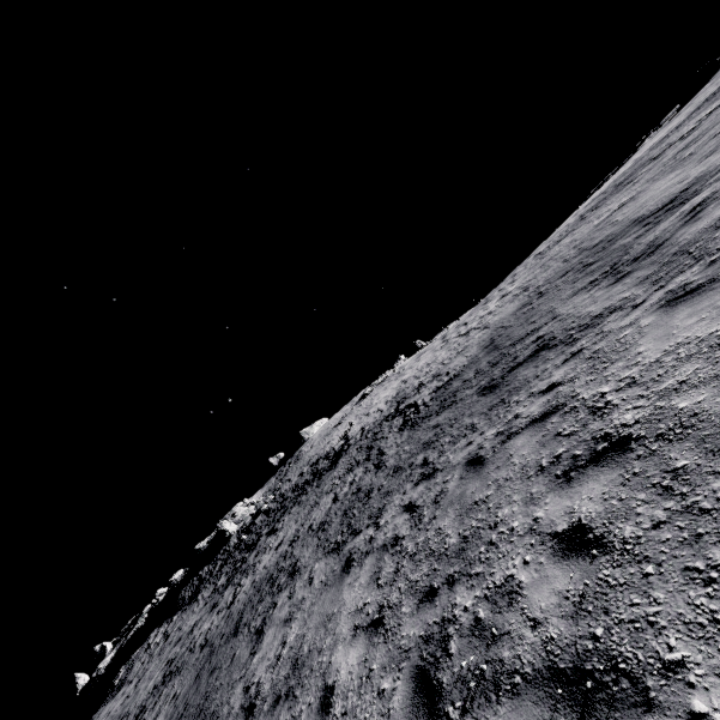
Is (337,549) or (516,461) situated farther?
(337,549)

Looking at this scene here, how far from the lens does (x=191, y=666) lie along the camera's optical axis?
1452 cm

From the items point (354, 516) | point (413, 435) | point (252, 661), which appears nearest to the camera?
point (252, 661)

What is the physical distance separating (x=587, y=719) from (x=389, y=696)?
8.26 feet

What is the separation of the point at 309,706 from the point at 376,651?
1.50 m

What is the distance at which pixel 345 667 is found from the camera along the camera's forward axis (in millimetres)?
5294

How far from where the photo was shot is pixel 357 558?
8682 millimetres

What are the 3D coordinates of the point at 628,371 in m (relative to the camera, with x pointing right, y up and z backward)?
(3.37, -0.15, -4.79)

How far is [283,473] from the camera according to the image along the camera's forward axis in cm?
4671

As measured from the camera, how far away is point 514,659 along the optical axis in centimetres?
289

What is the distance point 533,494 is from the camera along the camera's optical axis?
4430 millimetres

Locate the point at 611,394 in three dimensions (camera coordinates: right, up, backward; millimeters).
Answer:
(3072, -426, -4663)

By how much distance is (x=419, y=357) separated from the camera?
37406 mm

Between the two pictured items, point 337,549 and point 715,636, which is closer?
point 715,636

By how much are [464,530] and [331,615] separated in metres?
3.80

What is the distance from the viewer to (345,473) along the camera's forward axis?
1895cm

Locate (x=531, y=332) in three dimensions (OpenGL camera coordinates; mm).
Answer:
(5350, 852, -11919)

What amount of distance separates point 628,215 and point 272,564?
19.1 m

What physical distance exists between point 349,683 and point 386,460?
9588 mm

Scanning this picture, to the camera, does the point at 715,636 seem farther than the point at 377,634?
No

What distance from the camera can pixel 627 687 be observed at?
81.3 inches

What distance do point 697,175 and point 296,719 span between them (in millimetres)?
14907

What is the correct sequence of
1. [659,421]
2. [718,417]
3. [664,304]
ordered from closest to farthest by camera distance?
[718,417] < [659,421] < [664,304]
